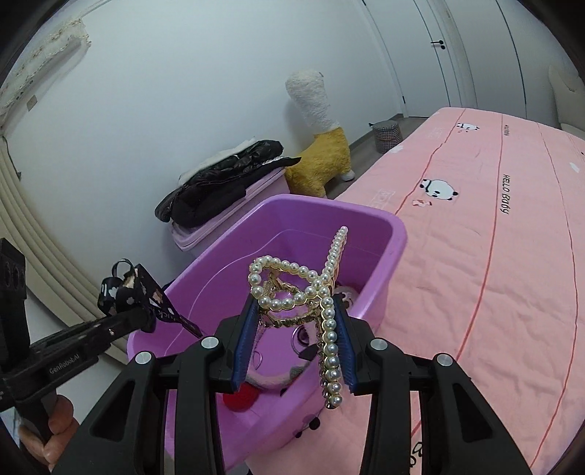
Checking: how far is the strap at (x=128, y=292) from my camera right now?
141 millimetres.
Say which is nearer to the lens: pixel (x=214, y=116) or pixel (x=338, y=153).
Pixel (x=214, y=116).
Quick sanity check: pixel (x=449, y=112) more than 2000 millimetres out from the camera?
No.
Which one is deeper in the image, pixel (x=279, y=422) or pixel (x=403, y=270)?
Pixel (x=403, y=270).
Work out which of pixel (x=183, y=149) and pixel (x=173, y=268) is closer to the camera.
Pixel (x=183, y=149).
